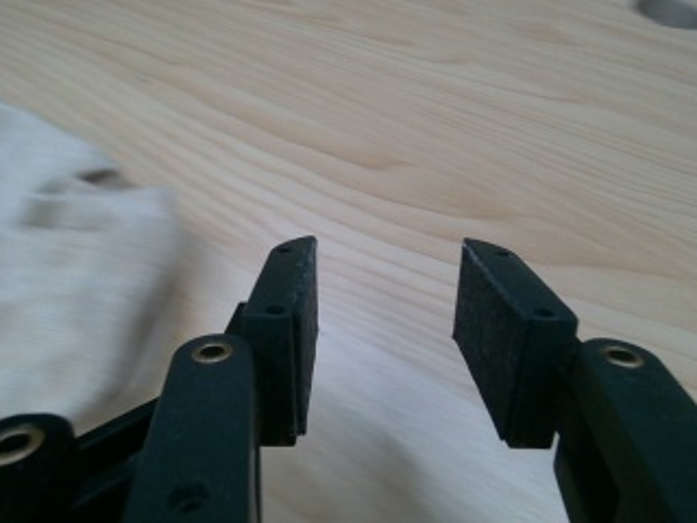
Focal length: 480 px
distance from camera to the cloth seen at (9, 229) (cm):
17
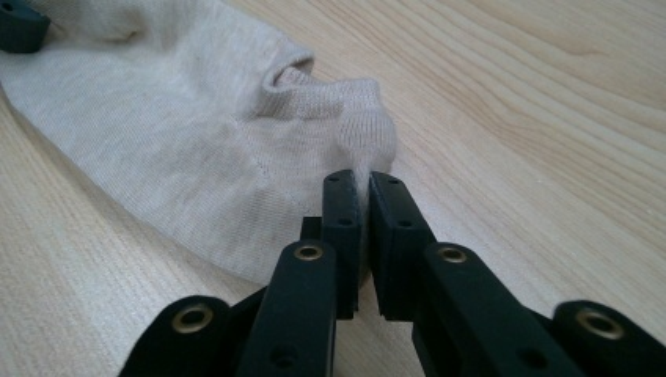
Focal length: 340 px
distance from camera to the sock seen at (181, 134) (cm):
11
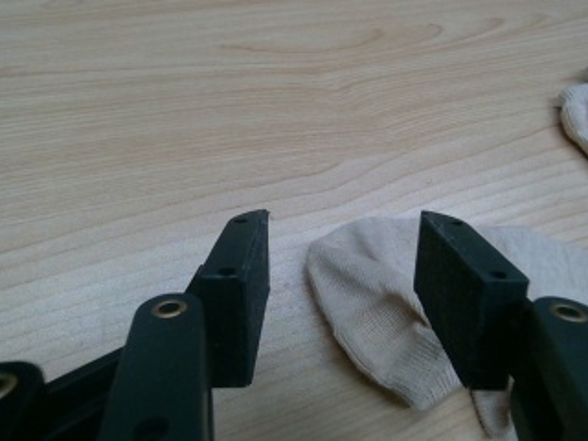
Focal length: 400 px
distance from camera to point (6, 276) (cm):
14
